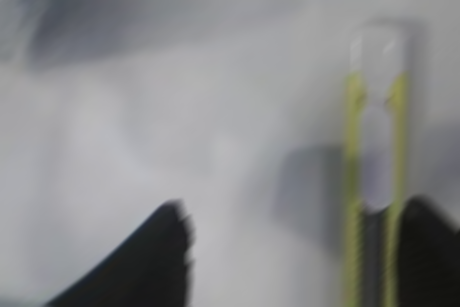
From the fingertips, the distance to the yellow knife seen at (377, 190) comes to three centimetres.
